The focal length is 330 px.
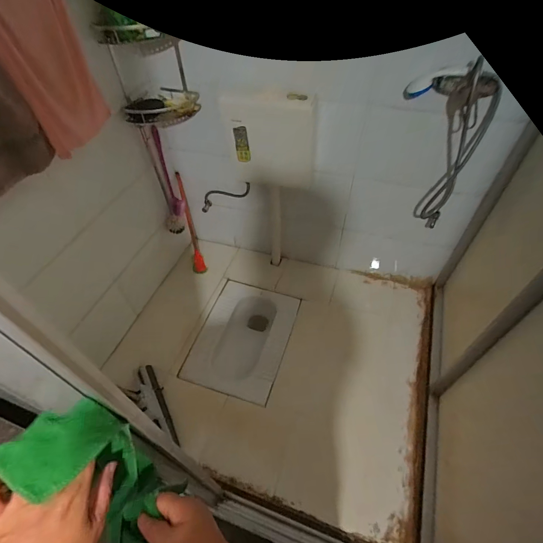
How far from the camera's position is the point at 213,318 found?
1.618 meters

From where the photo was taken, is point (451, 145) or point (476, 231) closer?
point (451, 145)

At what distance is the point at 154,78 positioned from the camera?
4.214ft

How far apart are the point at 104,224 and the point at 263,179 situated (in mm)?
679

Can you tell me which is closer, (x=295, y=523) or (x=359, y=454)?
(x=295, y=523)

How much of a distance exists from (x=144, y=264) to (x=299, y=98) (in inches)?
39.28

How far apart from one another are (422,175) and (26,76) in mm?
1356

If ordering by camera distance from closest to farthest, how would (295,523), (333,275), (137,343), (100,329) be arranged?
(295,523) → (100,329) → (137,343) → (333,275)

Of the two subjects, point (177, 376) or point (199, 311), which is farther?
point (199, 311)

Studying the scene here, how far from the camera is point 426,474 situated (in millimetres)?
1175

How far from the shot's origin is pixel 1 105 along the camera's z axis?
76.9cm

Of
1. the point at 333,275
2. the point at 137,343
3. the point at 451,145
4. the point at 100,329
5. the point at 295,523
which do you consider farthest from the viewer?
the point at 333,275

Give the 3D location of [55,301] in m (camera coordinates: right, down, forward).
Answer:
(-0.778, 0.107, 1.191)

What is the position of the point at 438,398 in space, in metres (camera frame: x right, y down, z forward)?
(0.642, 0.491, 1.275)

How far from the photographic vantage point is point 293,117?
1.195 meters

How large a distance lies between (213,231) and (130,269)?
0.533m

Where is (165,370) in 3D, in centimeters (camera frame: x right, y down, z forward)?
(-47.8, 44.5, 149.2)

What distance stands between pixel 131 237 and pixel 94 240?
18.6 centimetres

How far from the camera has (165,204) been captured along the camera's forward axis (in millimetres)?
1579

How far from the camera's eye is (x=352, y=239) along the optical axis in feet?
6.102

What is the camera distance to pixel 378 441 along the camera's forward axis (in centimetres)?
128.5

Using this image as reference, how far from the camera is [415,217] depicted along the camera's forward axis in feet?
4.862

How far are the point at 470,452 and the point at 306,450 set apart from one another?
1.811 feet
